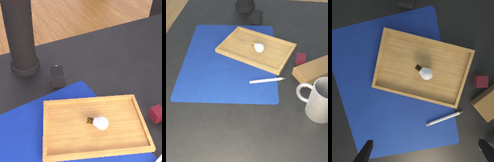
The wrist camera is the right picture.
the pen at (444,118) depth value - 45.3 centimetres.
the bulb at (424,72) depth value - 40.8 centimetres.
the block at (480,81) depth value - 40.8 centimetres.
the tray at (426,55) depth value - 42.7 centimetres.
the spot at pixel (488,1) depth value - 40.0 centimetres.
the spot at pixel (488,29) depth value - 41.2 centimetres.
